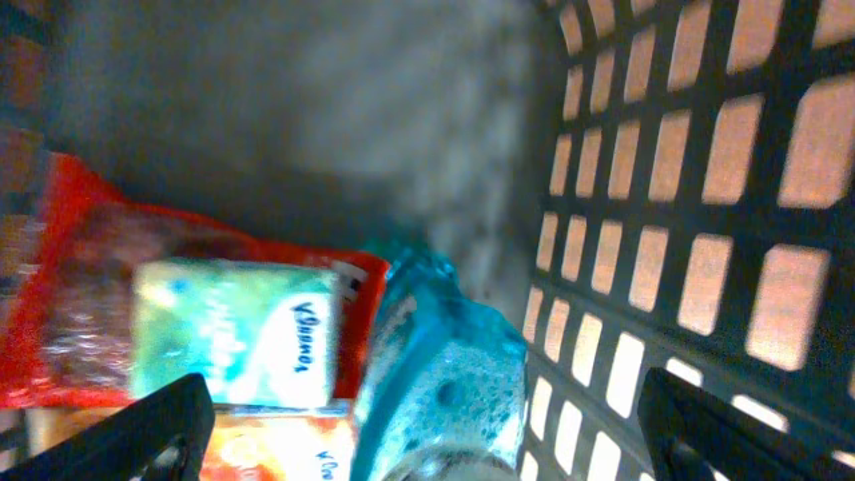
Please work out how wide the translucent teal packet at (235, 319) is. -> 5.2 centimeters
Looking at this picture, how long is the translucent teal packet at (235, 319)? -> 7.6 centimeters
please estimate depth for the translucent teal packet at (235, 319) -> 16.0 centimeters
